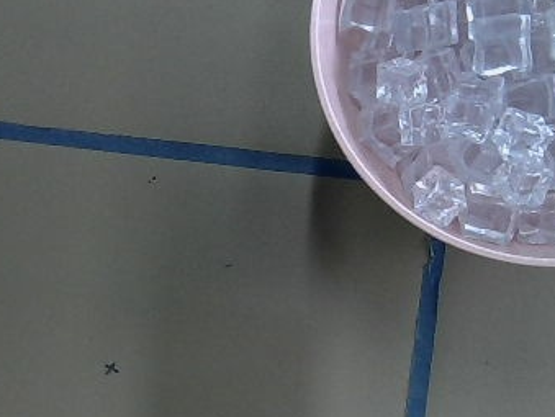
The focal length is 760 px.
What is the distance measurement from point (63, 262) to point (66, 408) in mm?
82

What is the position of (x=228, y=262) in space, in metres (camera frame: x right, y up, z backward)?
(-0.027, -0.030, -0.420)

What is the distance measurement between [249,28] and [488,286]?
0.646 feet

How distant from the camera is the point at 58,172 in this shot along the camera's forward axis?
43.9cm

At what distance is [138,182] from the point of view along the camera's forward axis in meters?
0.43

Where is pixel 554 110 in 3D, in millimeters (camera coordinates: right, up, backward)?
(127, 45, -347)

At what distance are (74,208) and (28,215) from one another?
0.03m

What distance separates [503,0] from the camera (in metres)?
0.36

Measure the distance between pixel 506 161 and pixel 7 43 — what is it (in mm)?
293

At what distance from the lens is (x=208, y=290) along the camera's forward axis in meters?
0.42

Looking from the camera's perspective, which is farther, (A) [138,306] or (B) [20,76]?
(B) [20,76]

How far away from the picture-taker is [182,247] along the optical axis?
1.392 ft

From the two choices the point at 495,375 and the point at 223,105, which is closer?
the point at 495,375

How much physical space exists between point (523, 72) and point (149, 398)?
0.841ft

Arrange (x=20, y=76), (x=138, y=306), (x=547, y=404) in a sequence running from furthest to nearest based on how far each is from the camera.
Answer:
1. (x=20, y=76)
2. (x=138, y=306)
3. (x=547, y=404)

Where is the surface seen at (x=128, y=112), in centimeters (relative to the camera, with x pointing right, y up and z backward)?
(-8.5, 5.5, -43.9)

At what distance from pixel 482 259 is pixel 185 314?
0.17m

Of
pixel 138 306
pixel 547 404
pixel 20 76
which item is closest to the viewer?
pixel 547 404

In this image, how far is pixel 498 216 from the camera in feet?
1.16

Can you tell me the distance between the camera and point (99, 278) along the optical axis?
16.82 inches

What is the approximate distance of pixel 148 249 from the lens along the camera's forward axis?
16.79 inches

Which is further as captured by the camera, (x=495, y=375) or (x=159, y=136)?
(x=159, y=136)

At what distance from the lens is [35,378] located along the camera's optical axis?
423 millimetres
